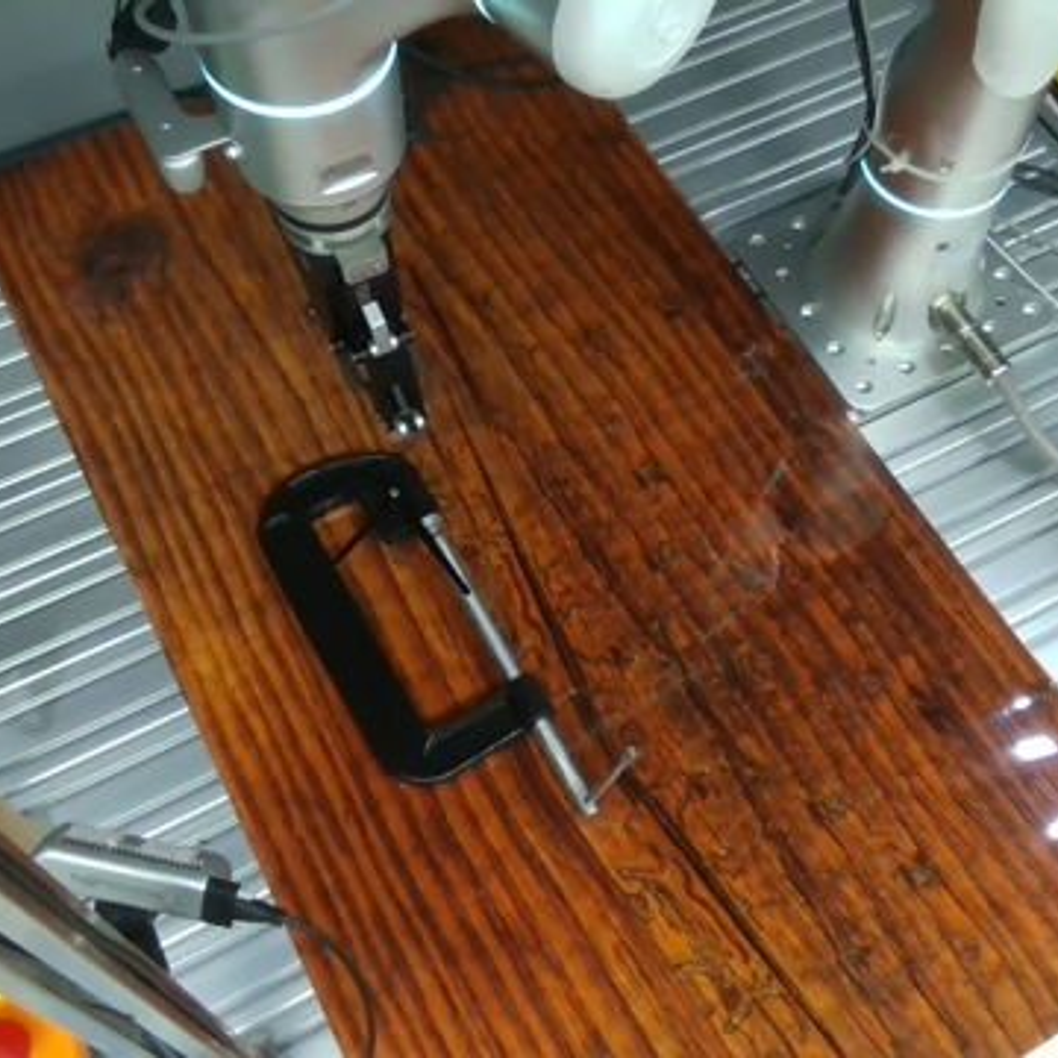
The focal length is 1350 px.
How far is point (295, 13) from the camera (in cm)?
62.8
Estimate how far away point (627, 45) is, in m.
0.63
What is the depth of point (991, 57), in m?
0.93
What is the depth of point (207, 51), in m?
0.67
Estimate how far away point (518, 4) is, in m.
0.64
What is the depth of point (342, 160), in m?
0.72
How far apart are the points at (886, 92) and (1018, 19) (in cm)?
15.2
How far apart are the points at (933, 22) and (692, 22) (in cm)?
37.1
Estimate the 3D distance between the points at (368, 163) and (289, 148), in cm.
4.7
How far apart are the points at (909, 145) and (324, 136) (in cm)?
51.5
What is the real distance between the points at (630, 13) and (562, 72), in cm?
4.6
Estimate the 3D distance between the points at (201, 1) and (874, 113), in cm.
59.7
